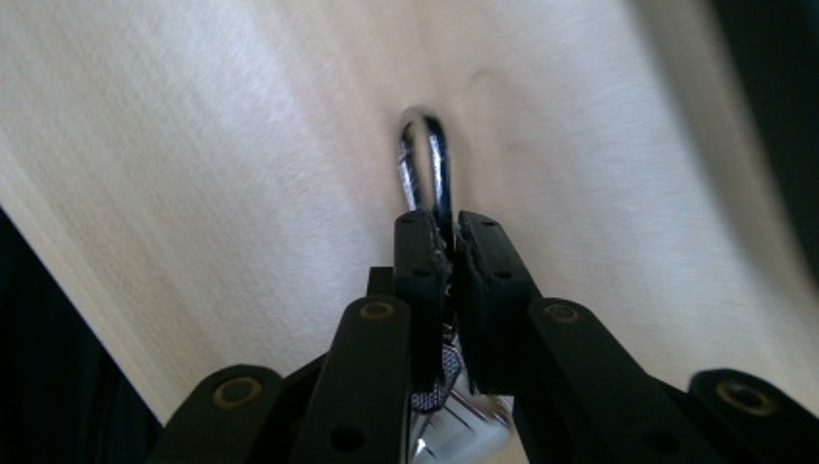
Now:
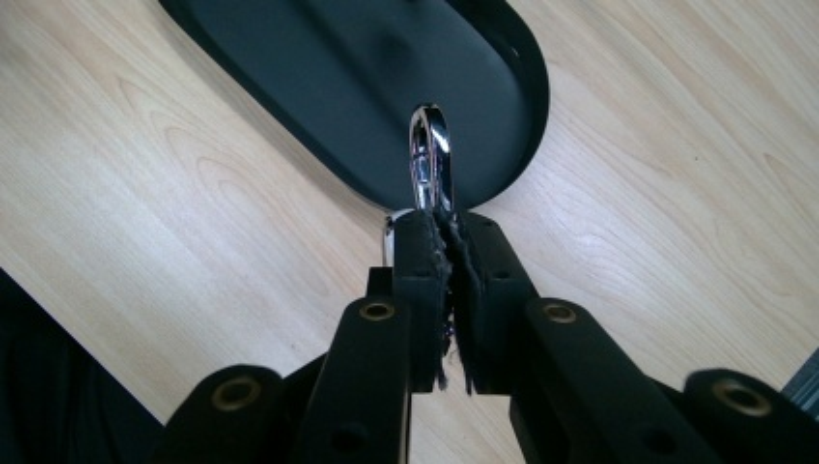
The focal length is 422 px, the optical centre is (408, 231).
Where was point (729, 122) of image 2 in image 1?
out of view
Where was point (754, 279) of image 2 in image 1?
out of view
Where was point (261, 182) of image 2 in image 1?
[606, 184]
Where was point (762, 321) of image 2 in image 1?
out of view
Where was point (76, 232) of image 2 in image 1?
[154, 159]
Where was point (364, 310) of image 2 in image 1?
on the gripper
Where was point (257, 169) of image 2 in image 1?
[611, 149]
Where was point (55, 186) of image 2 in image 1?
[123, 29]
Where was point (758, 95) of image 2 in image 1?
out of view
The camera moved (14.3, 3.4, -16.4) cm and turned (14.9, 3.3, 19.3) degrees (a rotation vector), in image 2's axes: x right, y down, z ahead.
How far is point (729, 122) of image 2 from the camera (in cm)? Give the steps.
Same point in image 1: out of view, so can't triangulate
Estimated depth ~ 30.2 cm
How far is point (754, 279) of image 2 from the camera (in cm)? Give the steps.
Same point in image 1: out of view, so can't triangulate
Estimated depth ~ 29.8 cm
